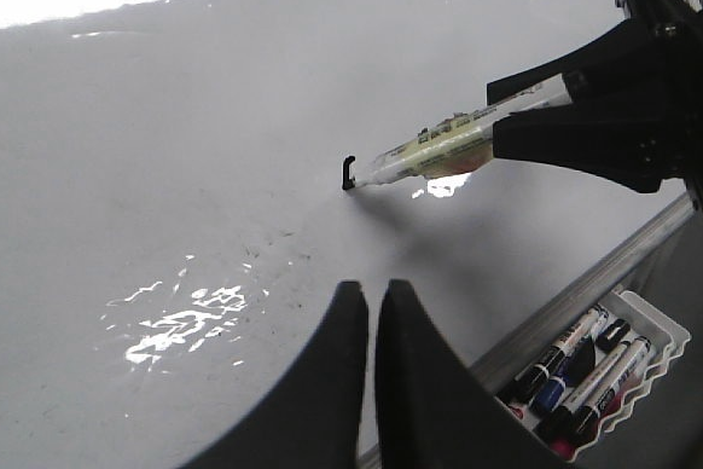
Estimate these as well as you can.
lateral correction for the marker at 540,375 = right by 14 centimetres
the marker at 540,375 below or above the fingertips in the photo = below
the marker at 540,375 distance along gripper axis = 31 centimetres
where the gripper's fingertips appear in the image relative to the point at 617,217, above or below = below
